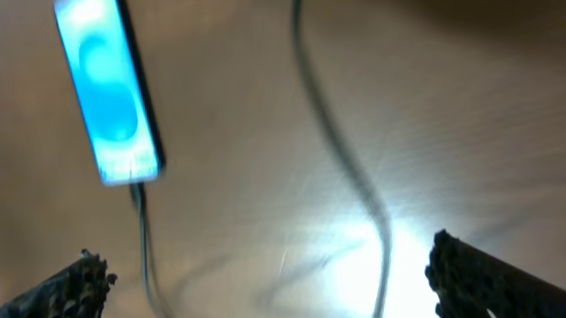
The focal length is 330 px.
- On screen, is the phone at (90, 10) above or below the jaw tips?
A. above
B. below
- A.
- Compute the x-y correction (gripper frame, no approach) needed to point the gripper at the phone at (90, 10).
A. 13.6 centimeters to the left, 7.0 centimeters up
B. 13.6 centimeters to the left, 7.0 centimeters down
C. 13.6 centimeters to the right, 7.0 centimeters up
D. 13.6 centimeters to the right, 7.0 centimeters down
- A.
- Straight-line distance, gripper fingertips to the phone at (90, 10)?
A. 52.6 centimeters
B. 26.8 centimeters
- B.
